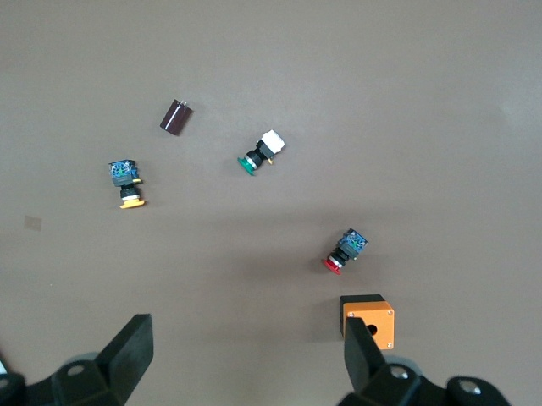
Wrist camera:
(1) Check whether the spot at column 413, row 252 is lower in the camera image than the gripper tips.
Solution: No.
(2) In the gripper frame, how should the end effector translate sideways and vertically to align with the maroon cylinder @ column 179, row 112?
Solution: To center the maroon cylinder @ column 179, row 112 on the tool axis, the gripper moves 5.3 in left and 6.5 in up.
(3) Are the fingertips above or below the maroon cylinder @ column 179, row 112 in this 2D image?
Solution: In the 2D image, the fingertips are below the maroon cylinder @ column 179, row 112.
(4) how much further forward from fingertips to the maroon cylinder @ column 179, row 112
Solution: The gripper's remaining advance to be level with the maroon cylinder @ column 179, row 112 is 15.2 in.
